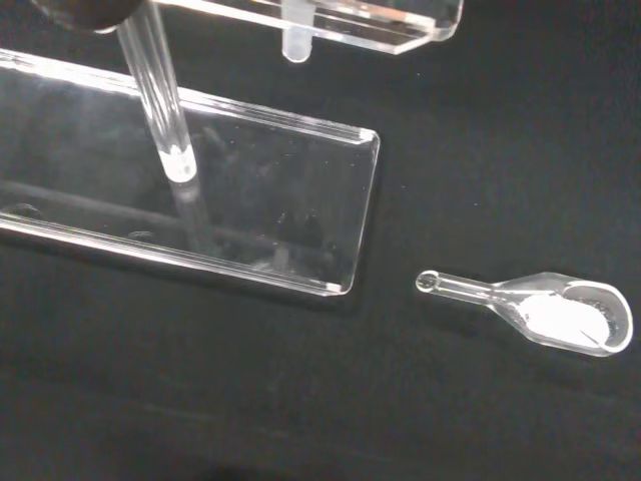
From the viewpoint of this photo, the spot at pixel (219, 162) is 33 cm away.
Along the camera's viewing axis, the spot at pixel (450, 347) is 30 cm out.
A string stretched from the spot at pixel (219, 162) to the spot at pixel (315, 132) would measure 6 cm.
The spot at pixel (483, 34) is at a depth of 38 cm.
